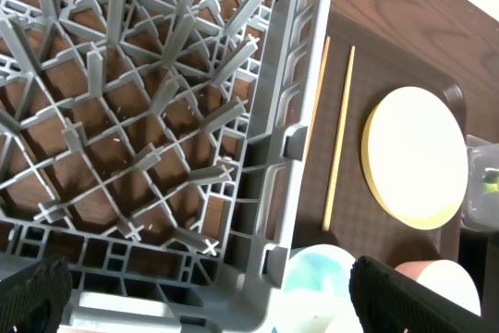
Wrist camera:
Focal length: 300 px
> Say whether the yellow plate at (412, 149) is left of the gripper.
no
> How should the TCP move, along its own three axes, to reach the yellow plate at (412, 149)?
28.2 cm right, 8.5 cm down and 30.6 cm forward
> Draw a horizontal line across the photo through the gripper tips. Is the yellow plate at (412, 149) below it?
no
